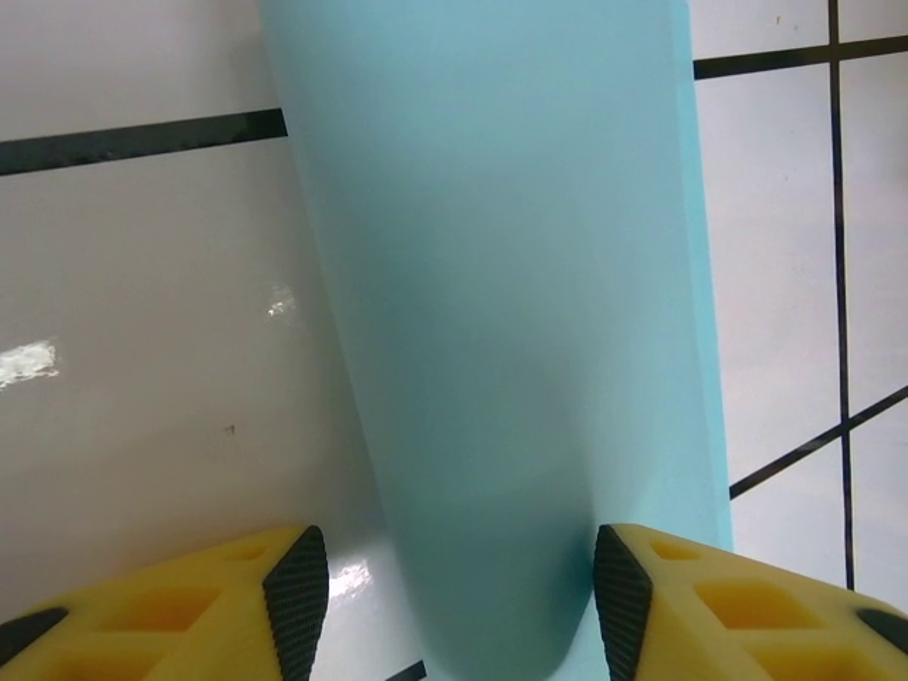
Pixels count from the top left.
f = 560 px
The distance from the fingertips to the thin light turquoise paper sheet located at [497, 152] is 0.07 metres.
